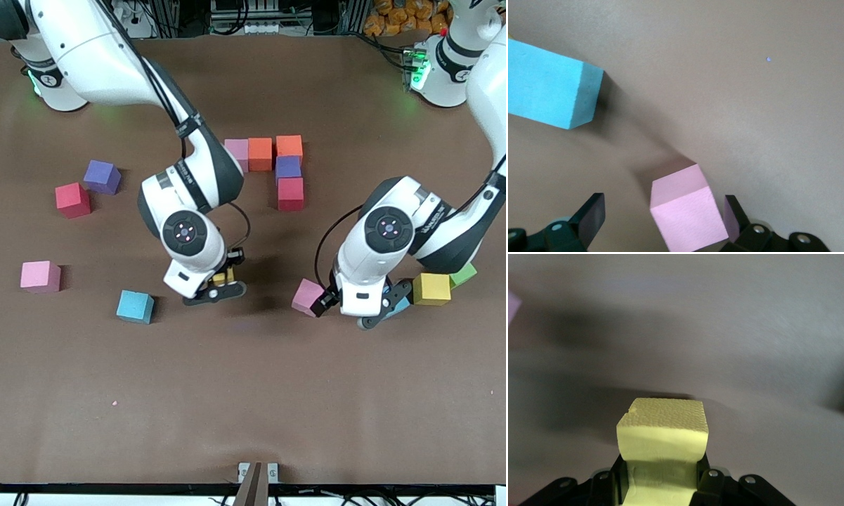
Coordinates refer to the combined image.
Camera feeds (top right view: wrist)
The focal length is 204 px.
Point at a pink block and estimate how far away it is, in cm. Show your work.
Pixel: (686, 210)
Endpoints: (656, 223), (714, 199)
Apparent size = √((714 - 656)² + (223 - 199)²) = 63 px
Actual size ≈ 5.9 cm
Depth = focal length · actual size / apparent size = 204 · 5.9 / 63 = 19.1 cm
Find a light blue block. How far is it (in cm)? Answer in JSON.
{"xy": [550, 89], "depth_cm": 16.7}
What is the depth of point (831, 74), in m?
0.238
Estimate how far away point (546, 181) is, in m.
0.240
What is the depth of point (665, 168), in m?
0.247
